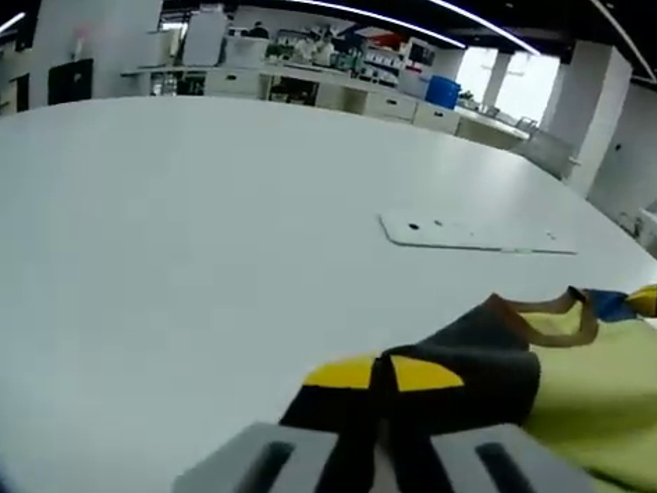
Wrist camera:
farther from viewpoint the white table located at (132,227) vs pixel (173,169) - Pixel (173,169).
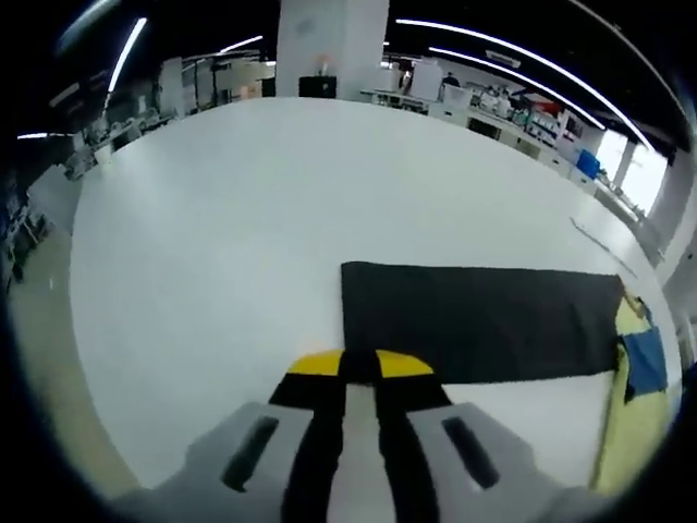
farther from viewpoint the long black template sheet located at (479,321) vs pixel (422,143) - Pixel (422,143).
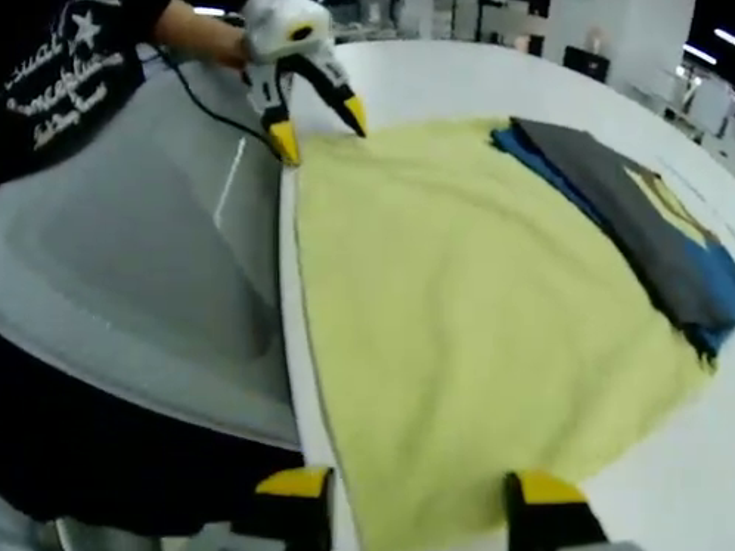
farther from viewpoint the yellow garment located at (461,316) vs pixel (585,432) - The yellow garment located at (461,316).
